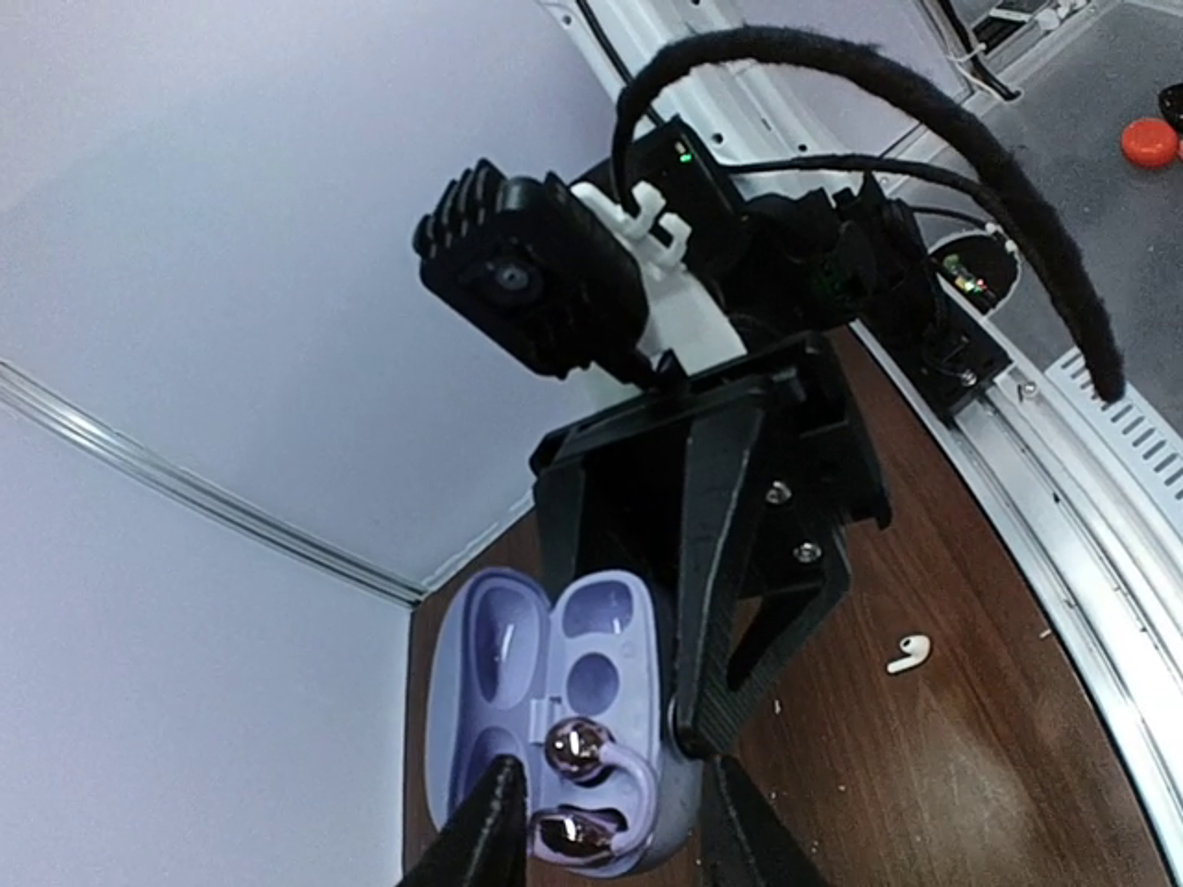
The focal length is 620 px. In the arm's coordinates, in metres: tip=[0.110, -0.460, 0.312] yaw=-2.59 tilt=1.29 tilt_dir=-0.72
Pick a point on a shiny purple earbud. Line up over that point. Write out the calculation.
Shiny purple earbud: at (577, 747)
Spot straight below the gripper: (663, 794)
Error right in the image ≈ -0.012 m
Error up in the image ≈ 0.010 m
Image right, in the arm's axes = (cos(yaw), sin(yaw)) = (cos(-2.59), sin(-2.59)) = (-0.852, -0.524)
Image up, in the arm's axes = (-sin(yaw), cos(yaw)) = (0.524, -0.852)
Move = error right × image right + error up × image up = -0.012 × (-0.852, -0.524) + 0.010 × (0.524, -0.852) = (0.015, -0.002) m
Target = tip + move = (0.110, -0.460) + (0.015, -0.002) = (0.125, -0.462) m
Distance to move = √(0.015² + (-0.002)²) = 0.015 m
Lined up before the move (within 0.02 m)? 0.015 < 0.02, so yes
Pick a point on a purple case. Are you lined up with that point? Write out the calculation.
Purple case: at (509, 684)
Spot straight below the gripper: (663, 794)
Error right in the image ≈ -0.029 m
Error up in the image ≈ 0.026 m
Image right, in the arm's axes = (cos(yaw), sin(yaw)) = (cos(-2.59), sin(-2.59)) = (-0.852, -0.524)
Image up, in the arm's axes = (-sin(yaw), cos(yaw)) = (0.524, -0.852)
Move = error right × image right + error up × image up = -0.029 × (-0.852, -0.524) + 0.026 × (0.524, -0.852) = (0.038, -0.007) m
Target = tip + move = (0.110, -0.460) + (0.038, -0.007) = (0.148, -0.467) m
Distance to move = √(0.038² + (-0.007)²) = 0.039 m
Lined up (within 0.02 m)? 0.039 ≥ 0.02, so no
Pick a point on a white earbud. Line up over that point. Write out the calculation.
White earbud: at (914, 651)
Spot straight below the gripper: (663, 794)
Error right in the image ≈ -0.031 m (as if seen from straight overhead; perspective puts the point's pixel right of the landing spot)
Error up in the image ≈ 0.119 m
Image right, in the arm's axes = (cos(yaw), sin(yaw)) = (cos(-2.59), sin(-2.59)) = (-0.852, -0.524)
Image up, in the arm's axes = (-sin(yaw), cos(yaw)) = (0.524, -0.852)
Move = error right × image right + error up × image up = -0.031 × (-0.852, -0.524) + 0.119 × (0.524, -0.852) = (0.089, -0.085) m
Target = tip + move = (0.110, -0.460) + (0.089, -0.085) = (0.199, -0.545) m
Distance to move = √(0.089² + (-0.085)²) = 0.123 m
Lined up before the move (within 0.02 m)? 0.123 ≥ 0.02, so no
